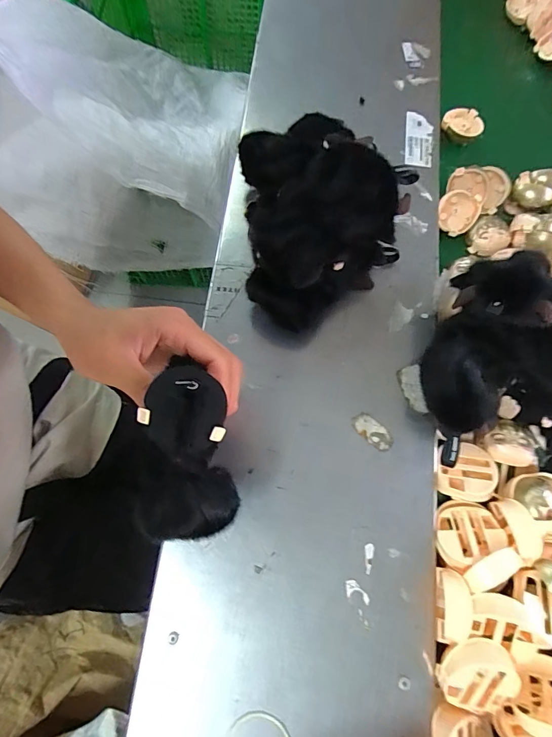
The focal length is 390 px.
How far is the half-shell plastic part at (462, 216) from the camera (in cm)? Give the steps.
Endpoints: (456, 189), (456, 237)
Actual size ≈ 5.6 cm
Size in pixels = 237 − 189 = 48 px
Depth = focal length × actual size ÷ size in pixels = 390 × 5.6 ÷ 48 = 45.5 cm
